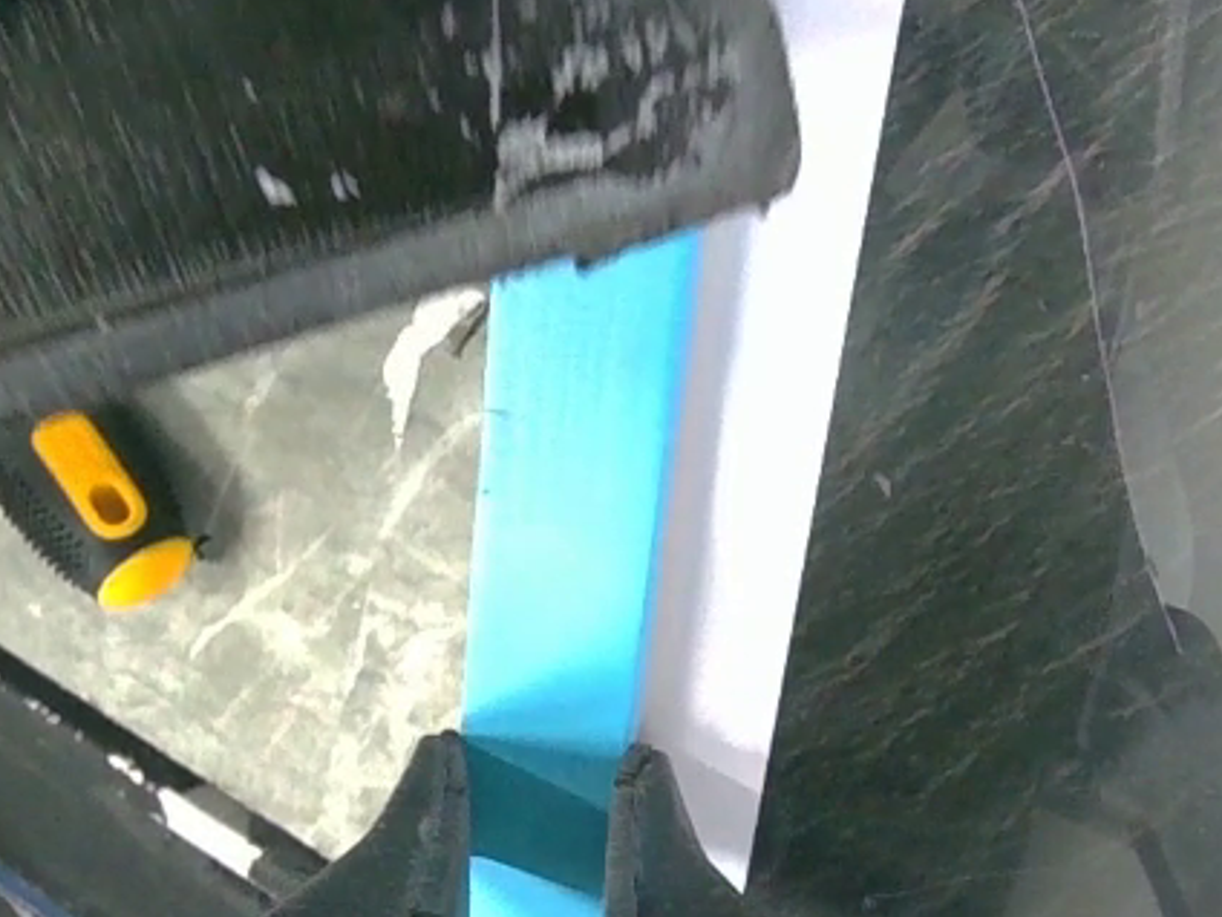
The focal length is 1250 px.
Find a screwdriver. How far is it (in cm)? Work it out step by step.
Position in the image: (76, 474)
Edge pixels: (24, 535), (171, 483)
Size in pixels = sqrt((171 - 24)^2 + (535 - 483)^2) = 156 px
True size: about 2.9 cm
Distance from the camera = focal length * true size / size in pixels = 1250 * 2.9 / 156 = 23.2 cm
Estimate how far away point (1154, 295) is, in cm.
16.6
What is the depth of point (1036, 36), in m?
0.162
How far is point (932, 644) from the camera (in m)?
0.197
